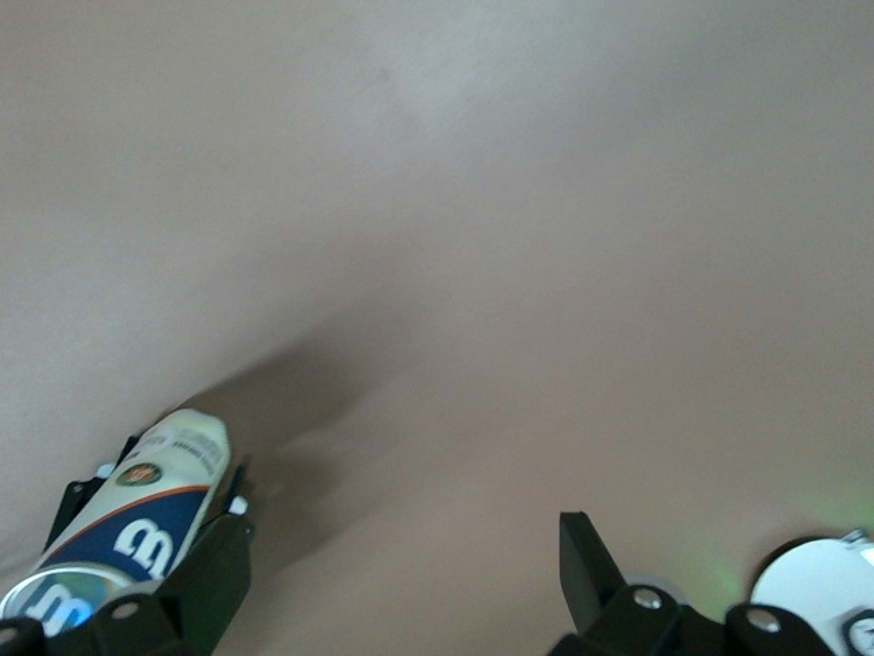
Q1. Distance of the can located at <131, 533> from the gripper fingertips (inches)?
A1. 8.7 in

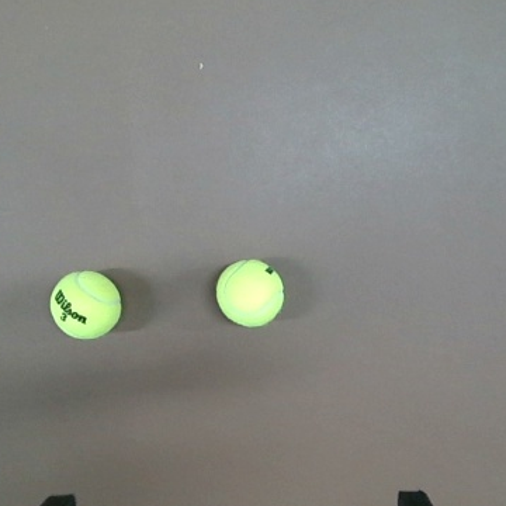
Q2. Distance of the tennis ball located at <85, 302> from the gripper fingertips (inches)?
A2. 15.8 in

